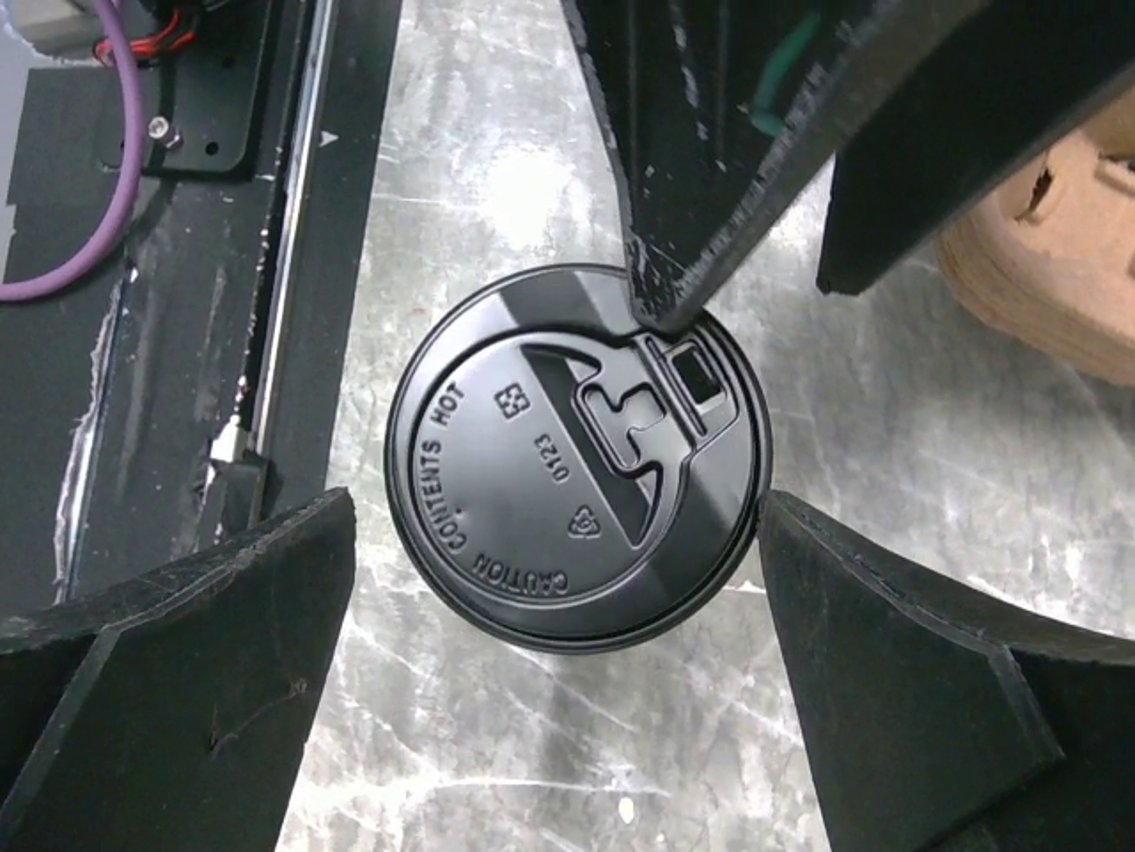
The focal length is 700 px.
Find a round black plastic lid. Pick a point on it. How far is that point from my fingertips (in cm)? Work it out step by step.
Where the fingertips would meet: pixel (555, 509), depth: about 14.9 cm
Round black plastic lid: pixel (580, 457), depth: about 15.0 cm
Forward = object depth - fingertip depth = 15.0 - 14.9 = 0.1 cm
Right of the fingertips: about 0.5 cm
Down from the fingertips: about -1.1 cm
Straight-line distance = sqrt(forward^2 + right^2 + down^2) = sqrt(0.1^2 + 0.5^2 + (-1.1)^2) = 1.2 cm
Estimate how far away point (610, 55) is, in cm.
11.5
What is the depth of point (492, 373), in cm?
15.3
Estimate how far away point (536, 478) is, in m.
0.15
